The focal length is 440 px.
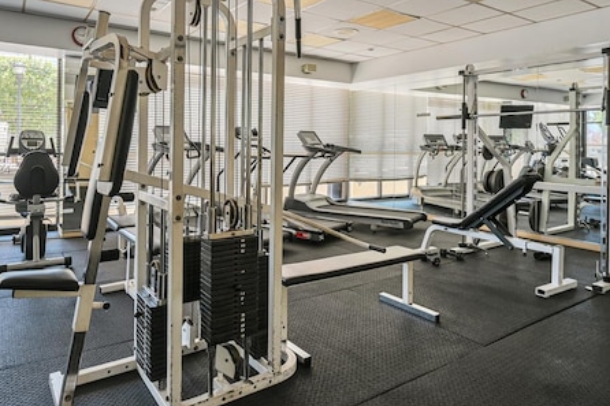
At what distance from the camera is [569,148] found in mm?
6170

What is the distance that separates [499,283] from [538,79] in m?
5.29

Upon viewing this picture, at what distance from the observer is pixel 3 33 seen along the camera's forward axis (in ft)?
14.8

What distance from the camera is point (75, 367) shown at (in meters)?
1.83

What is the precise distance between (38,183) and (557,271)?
4505mm

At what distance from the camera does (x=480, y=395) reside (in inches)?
89.3

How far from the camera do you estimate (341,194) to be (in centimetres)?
884

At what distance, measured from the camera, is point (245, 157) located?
216 centimetres

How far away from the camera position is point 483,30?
566 cm

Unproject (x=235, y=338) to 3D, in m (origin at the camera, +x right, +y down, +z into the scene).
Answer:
(-0.31, 0.60, 2.00)

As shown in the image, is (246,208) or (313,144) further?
(313,144)

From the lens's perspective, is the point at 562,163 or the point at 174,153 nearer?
the point at 174,153

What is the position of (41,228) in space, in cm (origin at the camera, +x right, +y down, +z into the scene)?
(-240, 24, 388)

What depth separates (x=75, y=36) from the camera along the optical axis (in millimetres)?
4979

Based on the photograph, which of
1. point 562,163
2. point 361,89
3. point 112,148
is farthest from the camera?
point 361,89

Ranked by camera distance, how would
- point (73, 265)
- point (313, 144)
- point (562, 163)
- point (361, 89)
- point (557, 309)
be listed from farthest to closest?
point (361, 89) → point (562, 163) → point (313, 144) → point (73, 265) → point (557, 309)

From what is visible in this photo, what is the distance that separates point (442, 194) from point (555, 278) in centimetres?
433

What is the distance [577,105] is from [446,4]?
276 cm

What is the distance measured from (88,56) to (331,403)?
1.96 metres

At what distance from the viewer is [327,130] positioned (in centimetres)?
836

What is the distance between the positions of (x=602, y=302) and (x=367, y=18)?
3.66m

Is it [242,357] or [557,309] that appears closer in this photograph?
[242,357]

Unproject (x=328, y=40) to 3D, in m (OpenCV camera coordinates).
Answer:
(0.33, -2.34, 6.21)
